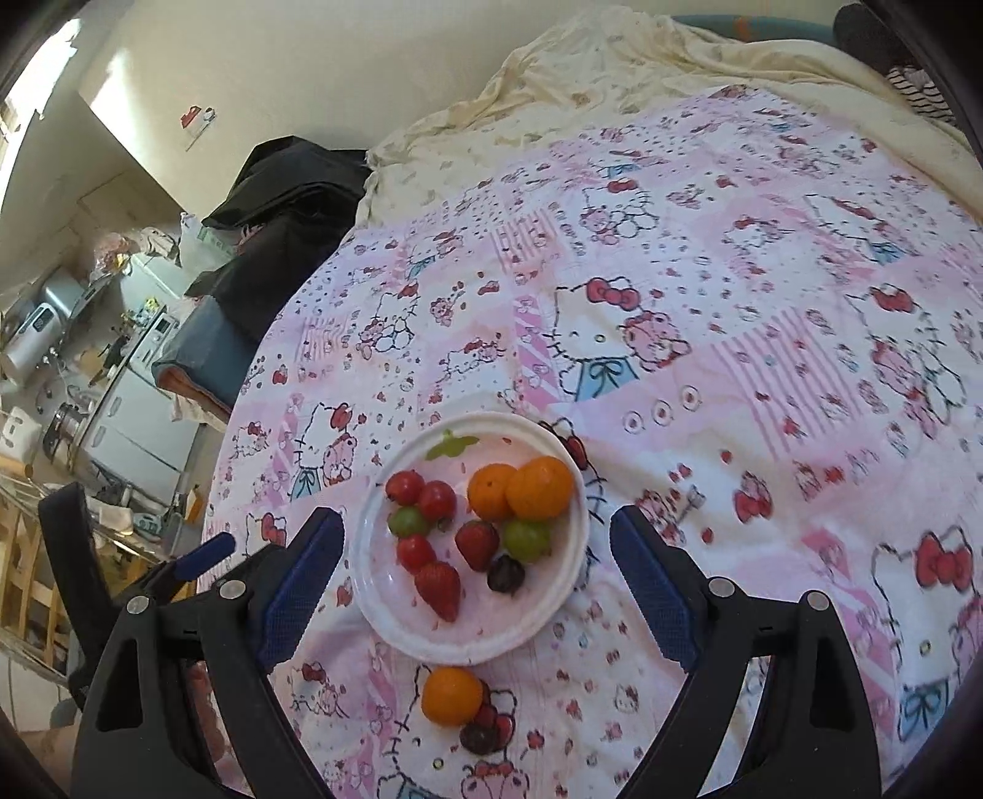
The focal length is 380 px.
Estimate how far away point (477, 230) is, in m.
0.520
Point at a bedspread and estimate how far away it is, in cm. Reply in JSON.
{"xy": [738, 309], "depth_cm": 23.4}
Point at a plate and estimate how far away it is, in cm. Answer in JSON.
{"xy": [493, 622], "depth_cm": 22.6}
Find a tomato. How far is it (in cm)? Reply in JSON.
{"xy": [438, 500], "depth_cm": 28.8}
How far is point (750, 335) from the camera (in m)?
0.218
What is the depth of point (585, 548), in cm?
21.0
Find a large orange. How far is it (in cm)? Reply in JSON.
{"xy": [540, 489], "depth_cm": 22.8}
